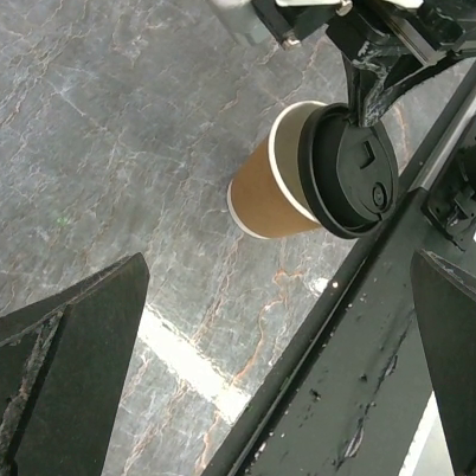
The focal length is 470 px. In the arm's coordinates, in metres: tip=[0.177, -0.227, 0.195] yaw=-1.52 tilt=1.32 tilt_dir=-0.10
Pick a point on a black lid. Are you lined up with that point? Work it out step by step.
Black lid: at (348, 163)
Going straight down, the gripper lands at: (134, 333)
Offset right in the image ≈ 0.089 m
Offset up in the image ≈ 0.092 m
Image right, in the arm's axes = (cos(yaw), sin(yaw)) = (cos(-1.52), sin(-1.52)) = (0.051, -0.999)
Image up, in the arm's axes = (-sin(yaw), cos(yaw)) = (0.999, 0.051)
Move = offset right × image right + offset up × image up = 0.089 × (0.051, -0.999) + 0.092 × (0.999, 0.051) = (0.096, -0.084) m
Goal = tip + move = (0.177, -0.227) + (0.096, -0.084) = (0.273, -0.311) m
Distance to move = √(0.096² + (-0.084)²) = 0.128 m
Lined up (within 0.02 m)? 0.128 ≥ 0.02, so no
